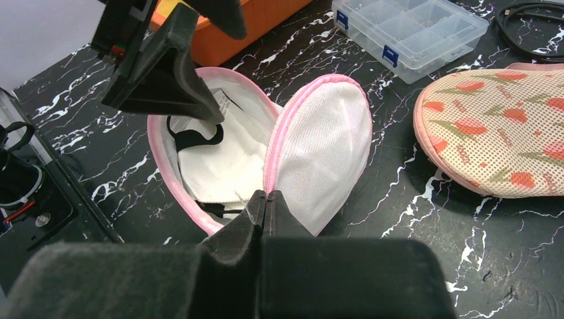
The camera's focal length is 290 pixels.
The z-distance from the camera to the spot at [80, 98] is 20.2 in.
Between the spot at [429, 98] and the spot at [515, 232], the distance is 6.6 in.
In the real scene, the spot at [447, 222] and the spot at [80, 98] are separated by 23.8 in, point to point.
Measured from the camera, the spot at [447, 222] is 12.0 in away.
